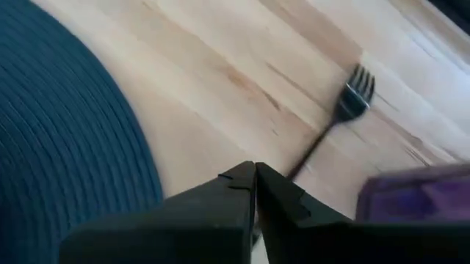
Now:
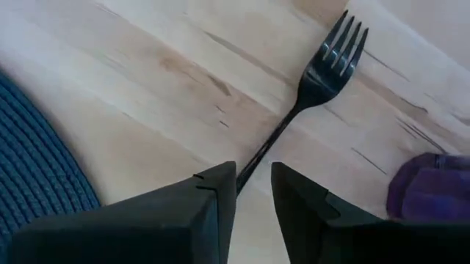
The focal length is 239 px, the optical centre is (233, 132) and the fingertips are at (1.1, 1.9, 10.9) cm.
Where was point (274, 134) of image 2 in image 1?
[315, 145]
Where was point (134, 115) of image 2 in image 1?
[202, 115]
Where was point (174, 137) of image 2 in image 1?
[234, 137]
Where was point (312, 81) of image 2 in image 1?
[341, 108]
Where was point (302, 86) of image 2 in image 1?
[335, 112]
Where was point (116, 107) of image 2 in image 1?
[188, 107]
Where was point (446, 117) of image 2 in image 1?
[436, 147]
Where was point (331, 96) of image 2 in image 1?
[353, 117]
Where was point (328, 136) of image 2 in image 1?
[353, 152]
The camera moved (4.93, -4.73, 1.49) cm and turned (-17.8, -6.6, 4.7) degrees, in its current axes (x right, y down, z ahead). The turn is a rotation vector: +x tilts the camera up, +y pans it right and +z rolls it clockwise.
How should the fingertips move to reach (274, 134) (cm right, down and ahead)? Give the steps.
Same point in image 1: (315, 145)
Lens distortion: small
With the camera's turn undone = (315, 145) rotated by (17.8, 6.6, -4.7) degrees = (349, 59)
Parallax in x = 349 - 274 = 75 px
Pixels from centre = 349 - 233 = 116 px
Depth = (focal length · move right - pixels from centre · move ahead) / parallax = (239 · 4.93 - 116 · 1.49) / 75 = (1178.27 - 172.84) / 75 = 1005.43 / 75 = 13.4 cm
Right of the camera = (x - centre x) · depth / focal length = (274 - 233) · 13.4 / 239 = 2.3 cm
Down from the camera = (y - centre y) · depth / focal length = (134 - 132) · 13.4 / 239 = 0.1 cm
From the fingertips = (right, down, depth) - fingertips = (2.3, 0.1, 13.4) - (1.1, 1.9, 10.9) = (1.2, -1.8, 2.5) cm
If I closed now, would that point be between the fingertips? no
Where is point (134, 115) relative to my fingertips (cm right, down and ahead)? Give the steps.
Same point in image 1: (202, 115)
Lens distortion: small
With the camera's turn undone = (202, 115) rotated by (17.8, 6.6, -4.7) degrees = (224, 38)
Parallax in x = 224 - 134 = 90 px
Pixels from centre = 224 - 233 = -9 px
Depth = (focal length · move right - pixels from centre · move ahead) / parallax = (239 · 4.93 - (-9) · 1.49) / 90 = (1178.27 - (-13.41)) / 90 = 1191.68 / 90 = 13.2 cm
Right of the camera = (x - centre x) · depth / focal length = (134 - 233) · 13.2 / 239 = -5.5 cm
Down from the camera = (y - centre y) · depth / focal length = (115 - 132) · 13.2 / 239 = -0.9 cm
From the fingertips = (right, down, depth) - fingertips = (-5.5, -0.9, 13.2) - (1.1, 1.9, 10.9) = (-6.6, -2.8, 2.3) cm
If I closed now, would that point be between the fingertips? no
